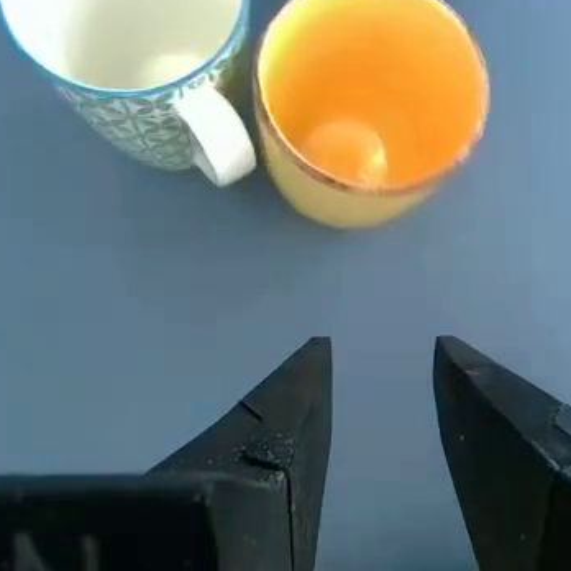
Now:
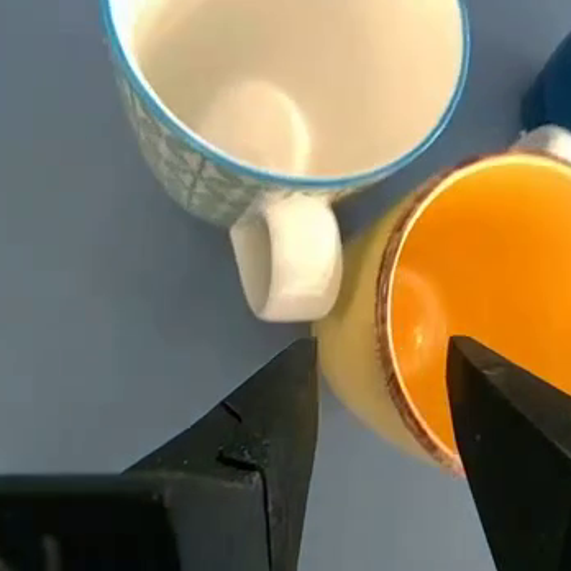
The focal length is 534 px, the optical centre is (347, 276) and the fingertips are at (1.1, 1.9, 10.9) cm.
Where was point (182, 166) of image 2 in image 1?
[119, 117]
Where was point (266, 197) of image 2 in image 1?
[173, 104]
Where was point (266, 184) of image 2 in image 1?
[165, 94]
